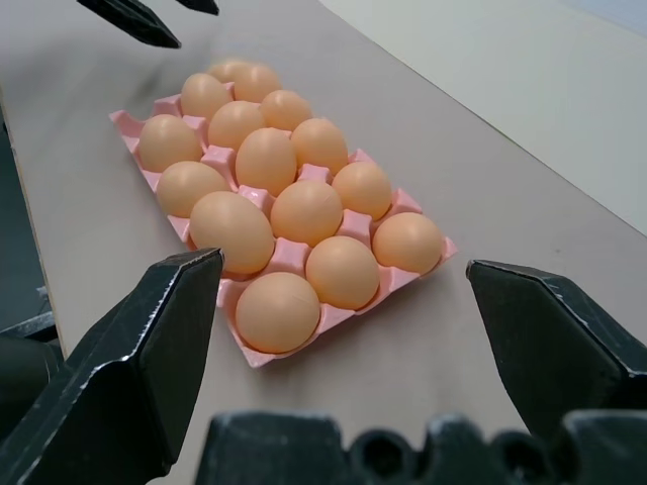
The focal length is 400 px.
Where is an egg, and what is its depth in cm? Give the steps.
Location: (277, 308)
Edges: (236, 313), (318, 313)
Size in pixels = 318 − 236 = 82 px
Real size ≈ 4.0 cm
Depth = focal length × real size / size in pixels = 400 × 4.0 / 82 = 19.5 cm
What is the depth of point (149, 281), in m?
0.070
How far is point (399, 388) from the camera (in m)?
0.200
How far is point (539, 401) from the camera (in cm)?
7.4
